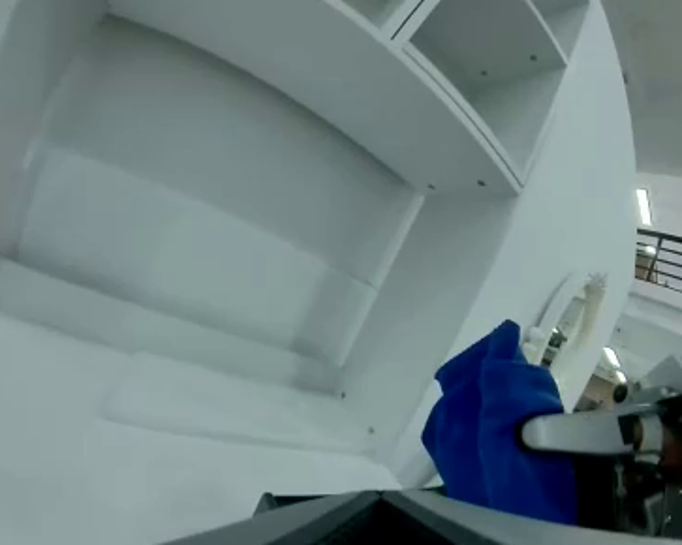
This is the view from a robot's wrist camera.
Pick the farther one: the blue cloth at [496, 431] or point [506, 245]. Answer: point [506, 245]
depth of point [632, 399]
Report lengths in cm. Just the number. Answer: 14.3
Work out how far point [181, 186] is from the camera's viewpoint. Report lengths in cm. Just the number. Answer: 46.5
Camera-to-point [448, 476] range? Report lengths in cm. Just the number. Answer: 16.9
